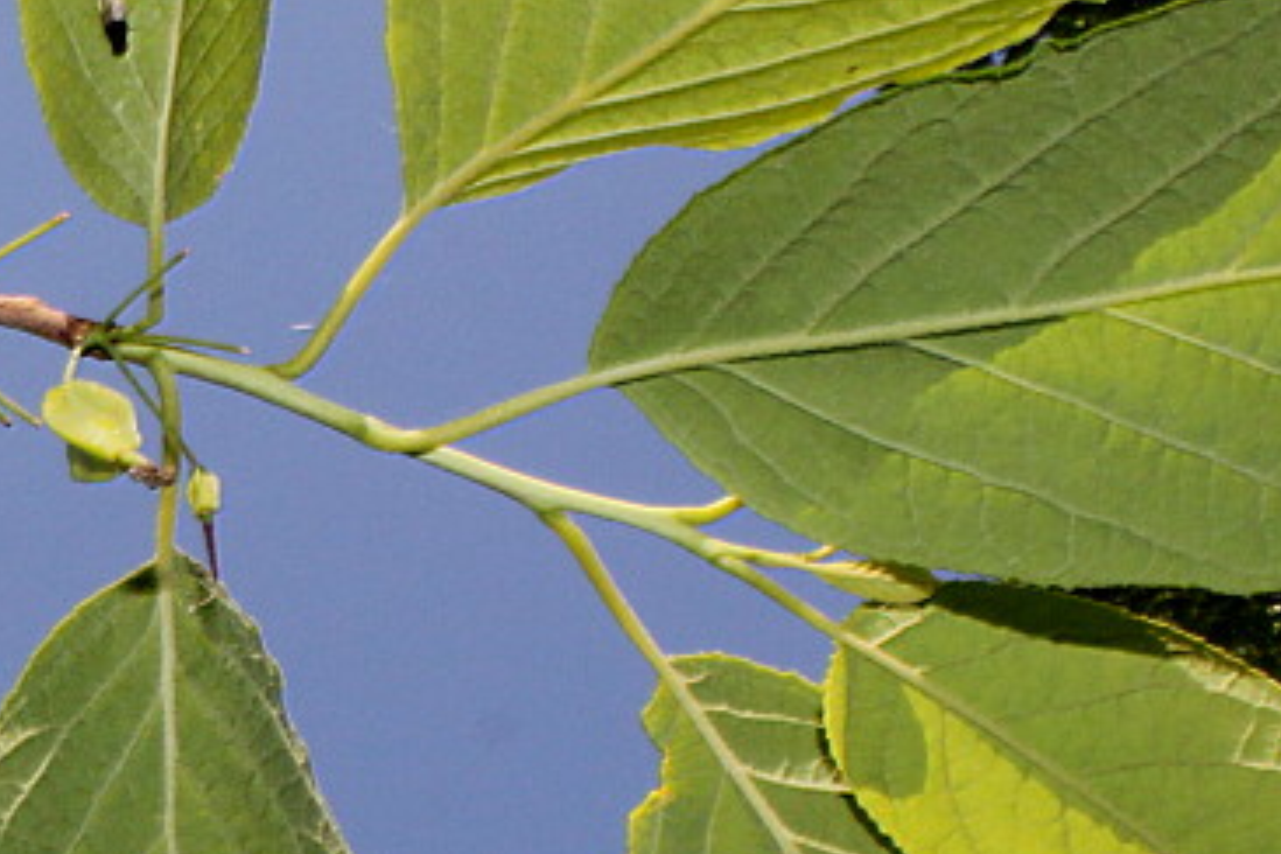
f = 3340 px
Tell me the distance from the viewpoint to the slender stem at (439,449).
A. 55.1 cm
B. 128.8 cm
C. 36.1 cm
D. 84.3 cm
C

